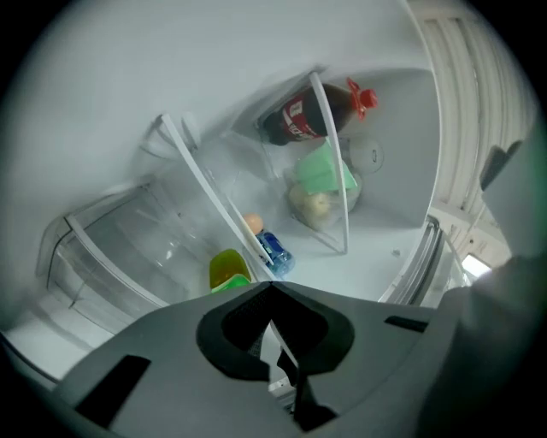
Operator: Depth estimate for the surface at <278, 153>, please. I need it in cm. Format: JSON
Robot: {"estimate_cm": 42.6}
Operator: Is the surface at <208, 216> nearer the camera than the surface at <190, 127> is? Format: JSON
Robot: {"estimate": false}
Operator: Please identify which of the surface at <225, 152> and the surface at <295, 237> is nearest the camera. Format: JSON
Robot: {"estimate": "surface at <225, 152>"}
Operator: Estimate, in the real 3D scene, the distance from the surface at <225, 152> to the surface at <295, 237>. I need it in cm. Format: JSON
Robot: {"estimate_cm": 36.7}
